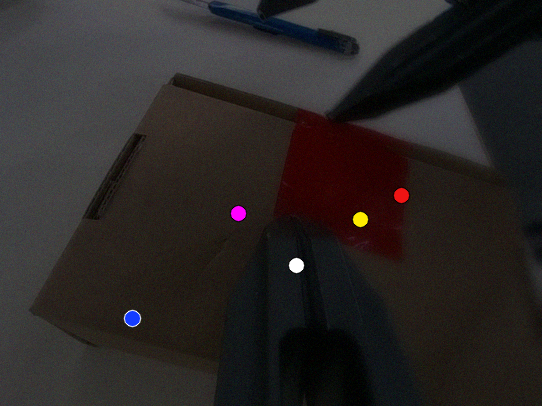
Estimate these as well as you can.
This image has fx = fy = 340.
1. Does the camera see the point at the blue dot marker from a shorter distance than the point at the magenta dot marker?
Yes.
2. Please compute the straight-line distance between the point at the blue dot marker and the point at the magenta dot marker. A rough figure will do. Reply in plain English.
It comes to 4 centimetres.
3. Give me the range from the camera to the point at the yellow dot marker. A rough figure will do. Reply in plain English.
About 11 centimetres from the camera.
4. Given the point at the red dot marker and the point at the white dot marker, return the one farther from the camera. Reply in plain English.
I think the point at the red dot marker.
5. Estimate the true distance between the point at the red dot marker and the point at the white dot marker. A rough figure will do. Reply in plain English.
That's roughly 7 centimetres.
